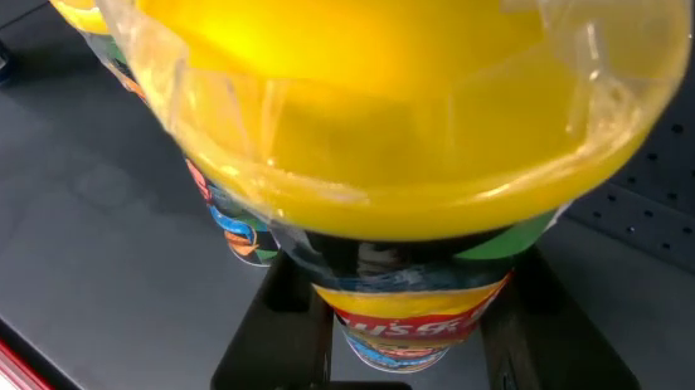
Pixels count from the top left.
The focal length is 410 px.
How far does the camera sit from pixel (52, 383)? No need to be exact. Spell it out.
twenty-six centimetres
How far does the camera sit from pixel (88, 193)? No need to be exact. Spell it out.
thirty-four centimetres
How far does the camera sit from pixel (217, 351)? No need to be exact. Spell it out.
twenty-five centimetres
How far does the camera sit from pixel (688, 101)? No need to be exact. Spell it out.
twenty centimetres
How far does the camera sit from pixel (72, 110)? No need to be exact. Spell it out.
forty centimetres
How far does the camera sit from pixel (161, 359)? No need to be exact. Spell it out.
twenty-five centimetres
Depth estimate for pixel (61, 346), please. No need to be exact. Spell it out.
twenty-six centimetres
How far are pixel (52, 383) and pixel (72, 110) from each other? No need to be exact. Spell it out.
twenty-five centimetres
